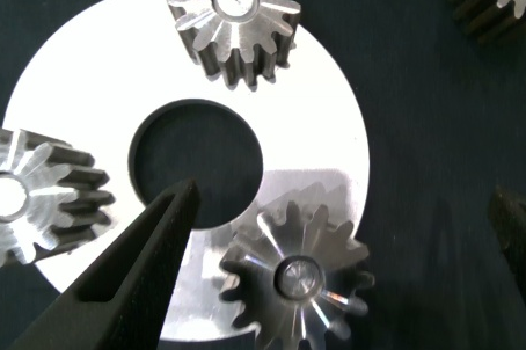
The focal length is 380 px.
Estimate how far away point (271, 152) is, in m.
0.154
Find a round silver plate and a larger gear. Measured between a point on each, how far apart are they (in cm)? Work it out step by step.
Round silver plate: at (110, 71), depth ≈ 14.0 cm
Larger gear: at (236, 30), depth ≈ 12.9 cm
Difference in the image plane ≈ 5.1 cm
Depth difference = 14.0 - 12.9 = 1.1 cm
Straight-line distance = √(difference in the image plane² + depth difference²) = √(5.1² + 1.1²) = 5.2 cm
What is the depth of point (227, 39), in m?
0.129
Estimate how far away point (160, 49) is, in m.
0.143
